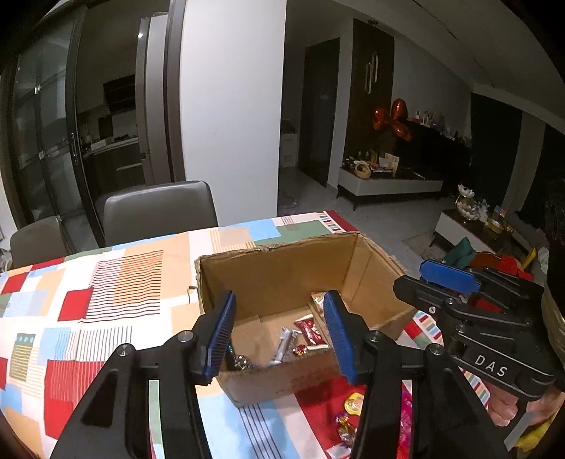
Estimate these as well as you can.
**Estimate the distance that separates the open cardboard box seen at (282, 272) and the red packet seen at (310, 330). Measure in mm. Answer in a sentence.**
The distance from the open cardboard box seen at (282, 272) to the red packet seen at (310, 330) is 105 millimetres.

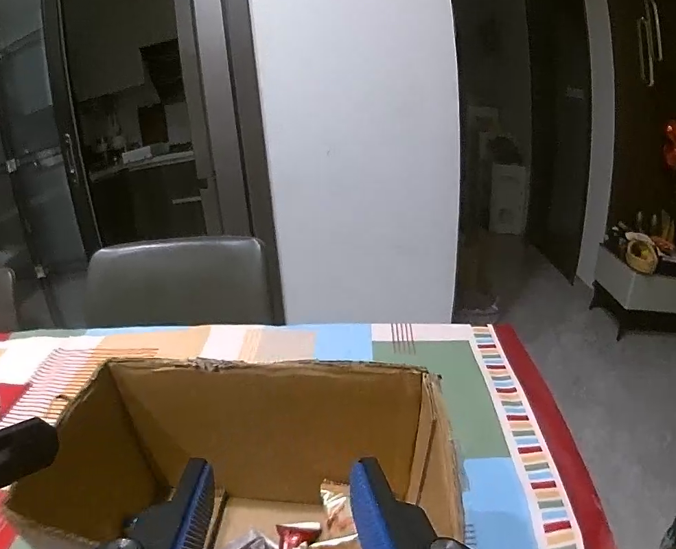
**Estimate the distance that separates the open cardboard box seen at (276, 411) and pixel (61, 336). Measure in mm. Answer in a sentence.**
The distance from the open cardboard box seen at (276, 411) to pixel (61, 336) is 552 millimetres.

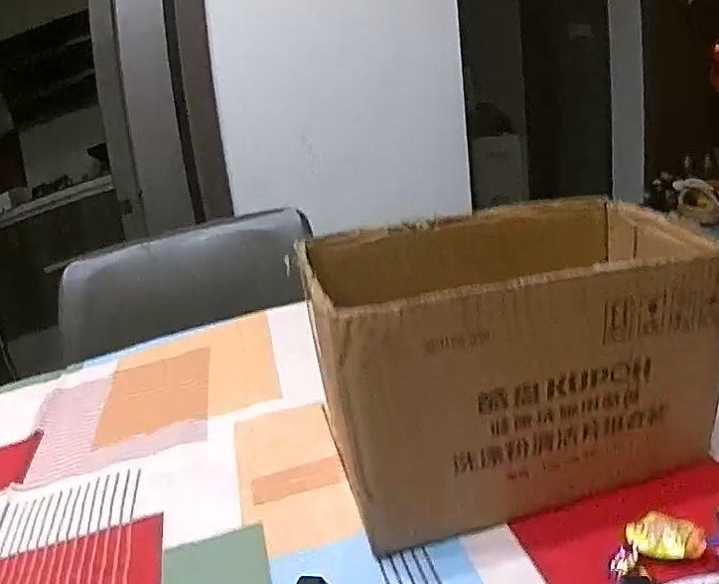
**Estimate the distance that separates the open cardboard box seen at (531, 373) and pixel (427, 331). Measure in mm. Answer in a sentence.**
The distance from the open cardboard box seen at (531, 373) to pixel (427, 331) is 61 millimetres.

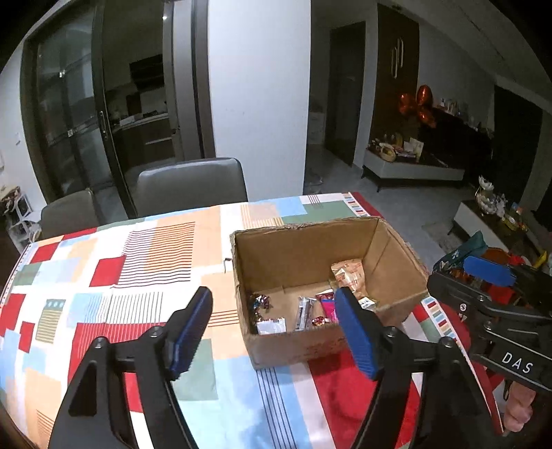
**Estimate the distance that separates the tablecloth seen at (138, 263) and pixel (223, 82). Measure in mm. Answer in a sentence.**
The distance from the tablecloth seen at (138, 263) to pixel (223, 82) is 1047 millimetres.

